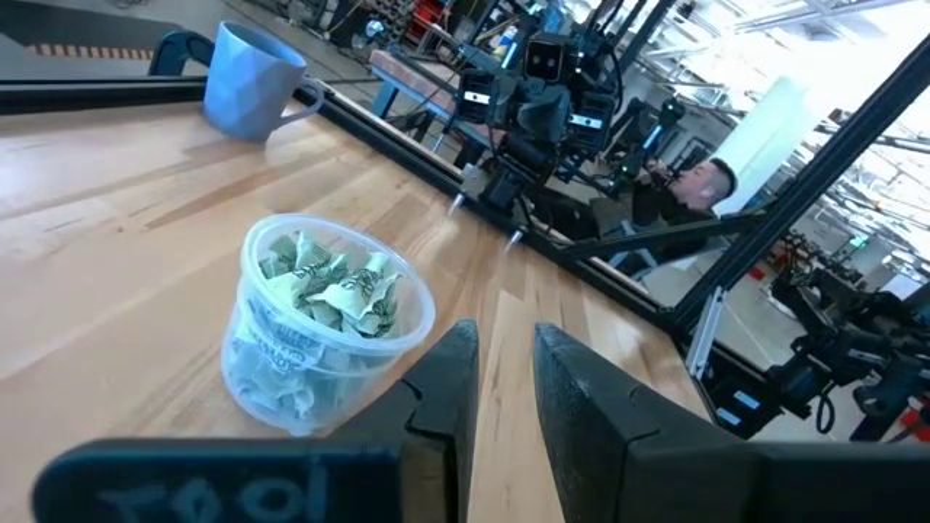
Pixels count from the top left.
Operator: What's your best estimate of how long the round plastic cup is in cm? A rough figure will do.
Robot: 12 cm
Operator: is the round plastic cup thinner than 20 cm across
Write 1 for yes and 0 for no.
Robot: 1
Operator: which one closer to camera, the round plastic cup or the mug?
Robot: The round plastic cup
